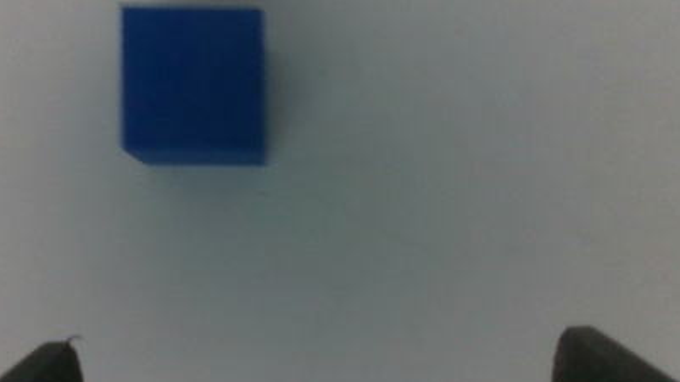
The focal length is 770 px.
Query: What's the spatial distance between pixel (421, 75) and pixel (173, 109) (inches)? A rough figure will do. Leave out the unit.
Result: 4
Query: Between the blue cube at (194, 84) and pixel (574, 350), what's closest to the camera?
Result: pixel (574, 350)
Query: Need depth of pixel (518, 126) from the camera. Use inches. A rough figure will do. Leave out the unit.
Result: 13
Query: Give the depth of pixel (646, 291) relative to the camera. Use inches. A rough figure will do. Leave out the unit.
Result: 13
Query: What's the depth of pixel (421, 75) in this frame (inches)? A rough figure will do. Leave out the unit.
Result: 13
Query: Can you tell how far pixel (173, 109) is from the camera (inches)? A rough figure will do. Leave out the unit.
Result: 10
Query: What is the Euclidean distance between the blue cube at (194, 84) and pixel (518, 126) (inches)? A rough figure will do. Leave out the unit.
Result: 5
